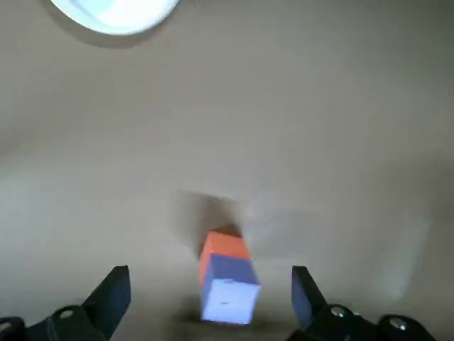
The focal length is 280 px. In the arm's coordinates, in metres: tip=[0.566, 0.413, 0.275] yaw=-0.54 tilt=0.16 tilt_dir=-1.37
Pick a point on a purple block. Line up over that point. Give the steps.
Purple block: pixel (228, 296)
Where the gripper would land: (203, 166)
Error right in the image ≈ 0.024 m
Error up in the image ≈ -0.139 m
Image right, in the arm's axes = (cos(yaw), sin(yaw)) = (cos(-0.54), sin(-0.54)) = (0.858, -0.514)
Image up, in the arm's axes = (-sin(yaw), cos(yaw)) = (0.514, 0.858)
Move = error right · image right + error up · image up = 0.024 · (0.858, -0.514) + (-0.139) · (0.514, 0.858) = (-0.051, -0.132) m
Target = tip + move = (0.566, 0.413) + (-0.051, -0.132) = (0.515, 0.281) m
Distance to move = √((-0.051)² + (-0.132)²) = 0.142 m
Lined up before the move (within 0.02 m)? 0.142 ≥ 0.02, so no
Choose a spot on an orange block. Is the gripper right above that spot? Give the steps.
Orange block: pixel (225, 249)
Where the gripper would land: (203, 166)
Error right in the image ≈ 0.027 m
Error up in the image ≈ -0.113 m
Image right, in the arm's axes = (cos(yaw), sin(yaw)) = (cos(-0.54), sin(-0.54)) = (0.858, -0.514)
Image up, in the arm's axes = (-sin(yaw), cos(yaw)) = (0.514, 0.858)
Move = error right · image right + error up · image up = 0.027 · (0.858, -0.514) + (-0.113) · (0.514, 0.858) = (-0.035, -0.111) m
Target = tip + move = (0.566, 0.413) + (-0.035, -0.111) = (0.531, 0.302) m
Distance to move = √((-0.035)² + (-0.111)²) = 0.116 m
Lined up (within 0.02 m)? 0.116 ≥ 0.02, so no
